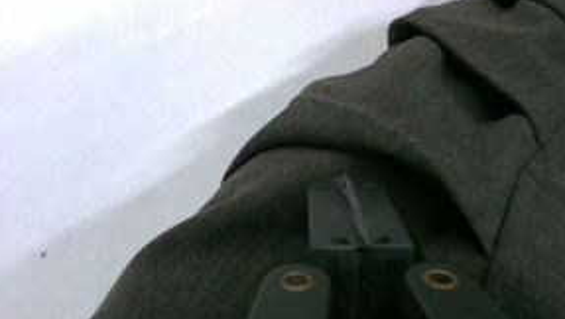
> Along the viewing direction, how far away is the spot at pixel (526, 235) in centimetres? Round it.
9cm
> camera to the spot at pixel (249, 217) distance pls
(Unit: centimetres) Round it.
9cm
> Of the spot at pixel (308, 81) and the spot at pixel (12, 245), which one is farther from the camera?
The spot at pixel (308, 81)
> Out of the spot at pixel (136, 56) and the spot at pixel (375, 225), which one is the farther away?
The spot at pixel (136, 56)
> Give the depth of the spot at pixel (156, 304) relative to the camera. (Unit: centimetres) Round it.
8cm
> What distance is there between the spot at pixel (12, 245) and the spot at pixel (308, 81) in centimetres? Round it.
13cm
